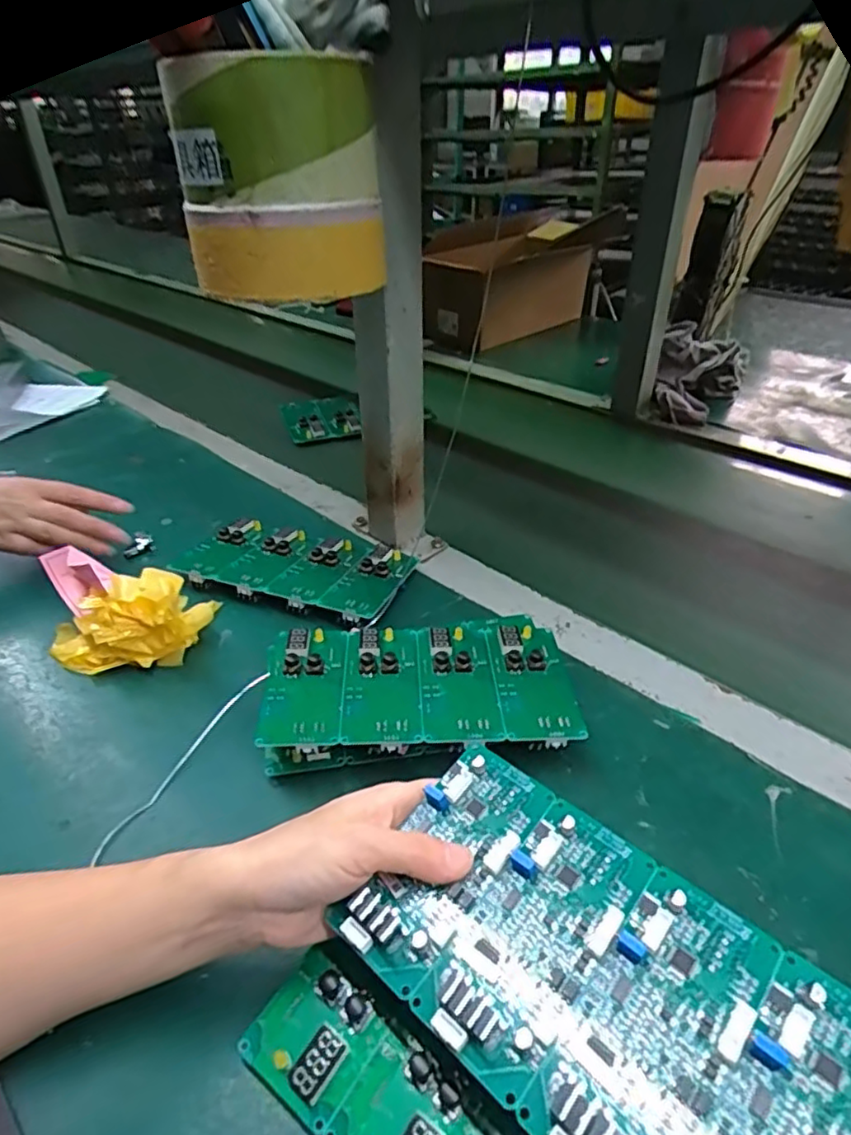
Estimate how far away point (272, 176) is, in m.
0.336
